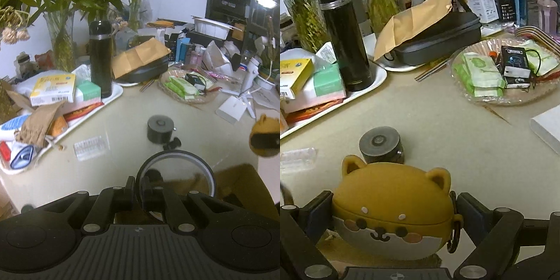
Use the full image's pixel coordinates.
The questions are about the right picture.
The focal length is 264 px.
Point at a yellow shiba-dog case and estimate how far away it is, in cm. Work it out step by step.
Location: (393, 206)
Opposite edges: (332, 201), (463, 221)
Span in the image = sqrt((463 - 332)**2 + (221 - 201)**2) = 133 px
Actual span ~ 5.9 cm
Depth = focal length * actual span / span in the image = 264 * 5.9 / 133 = 11.7 cm
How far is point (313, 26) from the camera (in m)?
0.57
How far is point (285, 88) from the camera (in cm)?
45.6
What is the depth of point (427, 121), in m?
0.44
